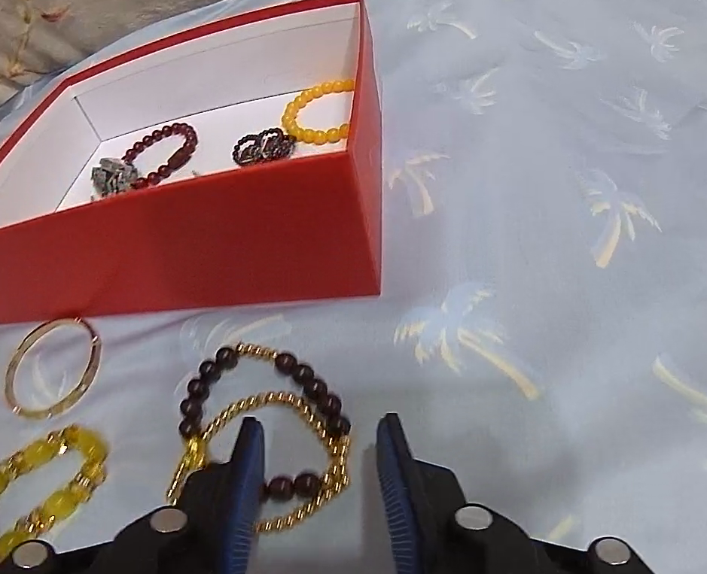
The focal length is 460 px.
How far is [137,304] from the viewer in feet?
0.610

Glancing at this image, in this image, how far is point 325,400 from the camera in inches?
5.74

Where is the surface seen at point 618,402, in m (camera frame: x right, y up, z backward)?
(0.086, -0.035, -0.130)

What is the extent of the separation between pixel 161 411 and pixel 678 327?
195 millimetres

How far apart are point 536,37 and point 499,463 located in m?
0.290

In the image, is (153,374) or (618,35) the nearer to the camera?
(153,374)

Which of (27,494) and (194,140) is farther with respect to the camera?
(194,140)

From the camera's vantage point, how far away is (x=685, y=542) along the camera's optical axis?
96 millimetres

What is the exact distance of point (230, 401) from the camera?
157 millimetres

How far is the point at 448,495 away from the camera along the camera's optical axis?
3.34 inches

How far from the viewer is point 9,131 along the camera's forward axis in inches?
15.42

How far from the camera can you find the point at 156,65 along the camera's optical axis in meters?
0.277

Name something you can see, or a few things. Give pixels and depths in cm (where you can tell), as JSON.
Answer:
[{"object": "red box", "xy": [199, 241], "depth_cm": 15.4}, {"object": "dark-and-gold beaded bracelets", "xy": [275, 436]}]

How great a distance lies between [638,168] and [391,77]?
0.524 ft

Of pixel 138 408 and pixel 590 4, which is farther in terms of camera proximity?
pixel 590 4

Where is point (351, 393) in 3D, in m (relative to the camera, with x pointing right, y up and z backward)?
(0.000, -0.035, -0.151)

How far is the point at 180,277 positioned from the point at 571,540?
0.161m

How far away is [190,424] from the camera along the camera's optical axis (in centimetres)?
14.7
